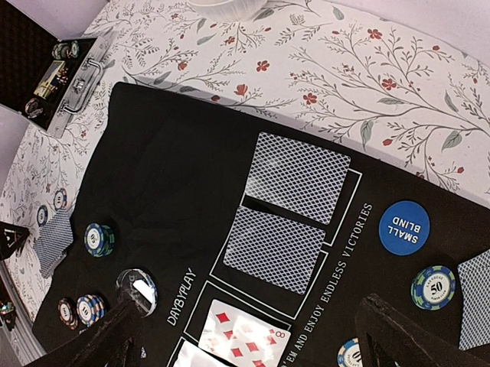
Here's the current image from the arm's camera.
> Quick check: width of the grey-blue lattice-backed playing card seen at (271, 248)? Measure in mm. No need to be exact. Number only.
85
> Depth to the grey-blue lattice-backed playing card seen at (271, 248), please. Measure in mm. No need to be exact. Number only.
237
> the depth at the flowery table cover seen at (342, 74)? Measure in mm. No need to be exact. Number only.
257
